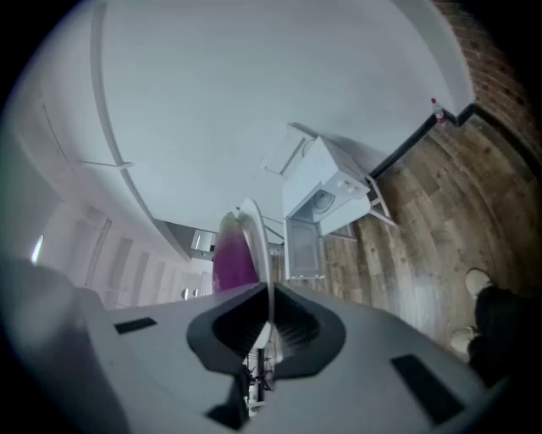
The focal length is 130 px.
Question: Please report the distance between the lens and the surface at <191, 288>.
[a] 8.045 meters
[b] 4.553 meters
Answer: [b]

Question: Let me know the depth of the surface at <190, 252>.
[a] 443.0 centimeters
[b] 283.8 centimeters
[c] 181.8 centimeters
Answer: [a]

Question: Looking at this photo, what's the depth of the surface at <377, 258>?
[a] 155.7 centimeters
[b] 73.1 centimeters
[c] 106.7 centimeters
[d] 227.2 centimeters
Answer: [b]

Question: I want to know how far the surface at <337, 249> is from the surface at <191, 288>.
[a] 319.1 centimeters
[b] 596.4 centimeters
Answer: [b]

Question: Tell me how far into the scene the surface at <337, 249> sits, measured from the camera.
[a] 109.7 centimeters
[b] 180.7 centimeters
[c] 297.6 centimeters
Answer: [a]

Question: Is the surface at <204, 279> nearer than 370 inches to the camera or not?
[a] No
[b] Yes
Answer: [b]

